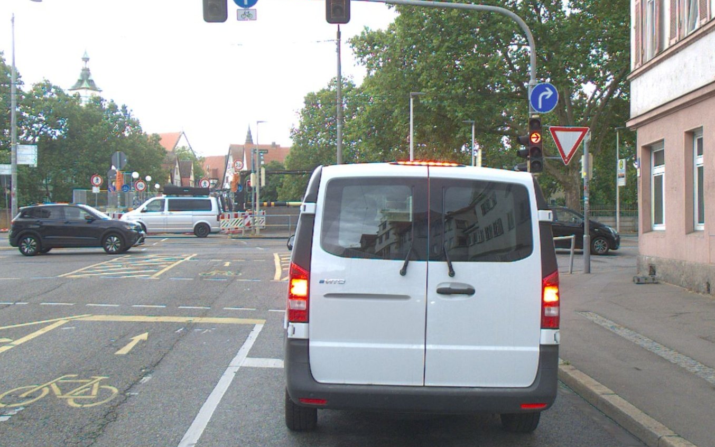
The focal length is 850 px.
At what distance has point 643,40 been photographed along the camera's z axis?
18633 mm

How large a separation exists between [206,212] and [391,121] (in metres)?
13.4

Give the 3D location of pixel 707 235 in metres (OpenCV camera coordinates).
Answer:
(6.24, 0.21, 15.06)

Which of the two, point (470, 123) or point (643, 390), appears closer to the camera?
point (643, 390)

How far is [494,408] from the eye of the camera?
536 centimetres

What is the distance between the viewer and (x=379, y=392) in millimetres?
5386

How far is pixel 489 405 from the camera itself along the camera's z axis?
17.7ft

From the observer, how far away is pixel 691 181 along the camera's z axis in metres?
16.1

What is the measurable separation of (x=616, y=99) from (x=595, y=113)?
2378mm

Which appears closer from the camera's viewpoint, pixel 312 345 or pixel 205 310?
pixel 312 345

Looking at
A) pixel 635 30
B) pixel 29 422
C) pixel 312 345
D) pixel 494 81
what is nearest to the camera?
pixel 312 345

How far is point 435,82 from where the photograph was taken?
4203 cm

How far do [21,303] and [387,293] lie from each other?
9.50 meters

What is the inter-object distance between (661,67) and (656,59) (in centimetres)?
27

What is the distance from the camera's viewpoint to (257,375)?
325 inches

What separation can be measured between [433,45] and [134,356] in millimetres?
34306

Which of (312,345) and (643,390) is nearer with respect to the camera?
(312,345)

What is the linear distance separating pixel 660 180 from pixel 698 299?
527 centimetres

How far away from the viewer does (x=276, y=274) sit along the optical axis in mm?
19526

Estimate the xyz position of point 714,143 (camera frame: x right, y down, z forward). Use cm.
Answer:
(621, -133, 1467)

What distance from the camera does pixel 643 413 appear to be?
21.2 feet

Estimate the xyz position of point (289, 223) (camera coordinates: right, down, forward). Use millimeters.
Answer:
(-3849, -7, 48342)

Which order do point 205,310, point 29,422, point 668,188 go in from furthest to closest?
point 668,188, point 205,310, point 29,422
